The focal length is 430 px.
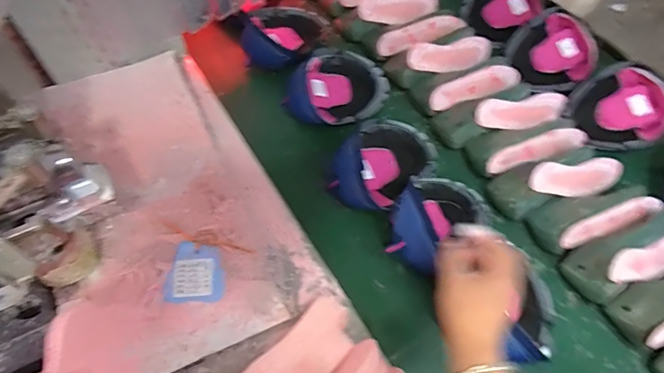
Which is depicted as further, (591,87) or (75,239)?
(591,87)

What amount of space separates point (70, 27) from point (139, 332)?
0.495m

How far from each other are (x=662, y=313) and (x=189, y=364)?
2.097 ft

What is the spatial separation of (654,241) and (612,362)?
19.1 cm

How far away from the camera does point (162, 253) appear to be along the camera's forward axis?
626mm

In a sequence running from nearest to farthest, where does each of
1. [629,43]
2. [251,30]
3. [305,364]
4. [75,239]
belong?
[305,364] < [75,239] < [251,30] < [629,43]

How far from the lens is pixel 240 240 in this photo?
2.120 feet

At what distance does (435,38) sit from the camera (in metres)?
0.893

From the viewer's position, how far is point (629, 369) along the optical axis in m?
0.625

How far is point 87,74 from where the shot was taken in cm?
76.6

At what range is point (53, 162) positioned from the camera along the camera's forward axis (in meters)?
0.486

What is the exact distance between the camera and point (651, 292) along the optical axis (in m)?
0.643

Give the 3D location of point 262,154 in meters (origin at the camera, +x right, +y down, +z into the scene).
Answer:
(-0.127, -0.058, 0.779)

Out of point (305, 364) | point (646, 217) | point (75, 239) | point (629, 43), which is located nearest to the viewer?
point (305, 364)

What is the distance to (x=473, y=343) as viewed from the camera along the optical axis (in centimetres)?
41.0

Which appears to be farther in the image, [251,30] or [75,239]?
[251,30]

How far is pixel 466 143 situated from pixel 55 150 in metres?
0.649

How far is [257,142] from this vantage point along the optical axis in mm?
792

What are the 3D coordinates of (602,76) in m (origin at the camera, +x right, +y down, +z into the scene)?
(0.504, -0.206, 0.838)

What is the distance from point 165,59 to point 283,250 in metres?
0.428

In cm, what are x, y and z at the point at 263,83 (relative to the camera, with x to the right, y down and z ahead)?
(-13.7, -20.3, 85.6)

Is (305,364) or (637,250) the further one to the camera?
(637,250)

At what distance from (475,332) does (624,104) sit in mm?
670
